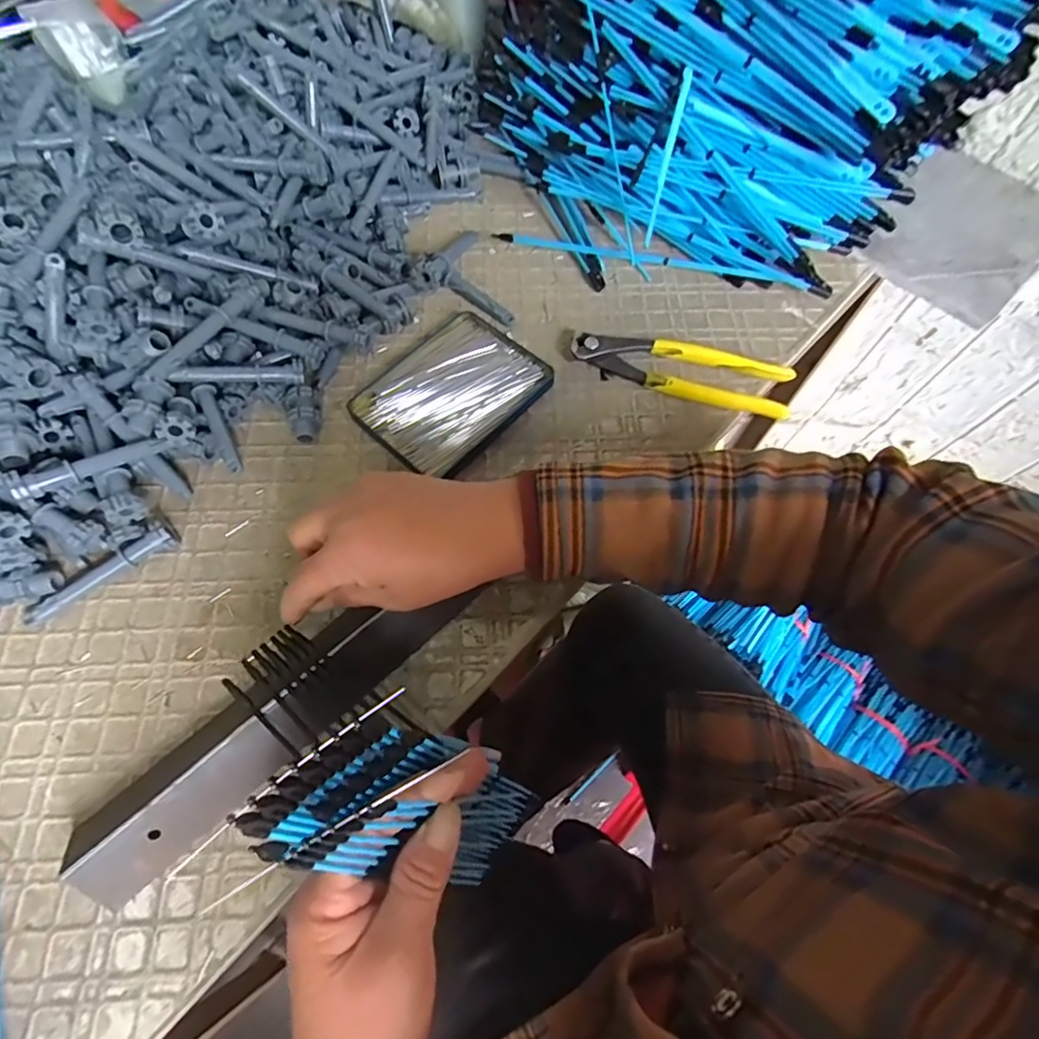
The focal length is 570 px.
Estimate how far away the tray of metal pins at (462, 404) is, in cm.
42.3
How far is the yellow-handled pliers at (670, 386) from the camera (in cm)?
43.2
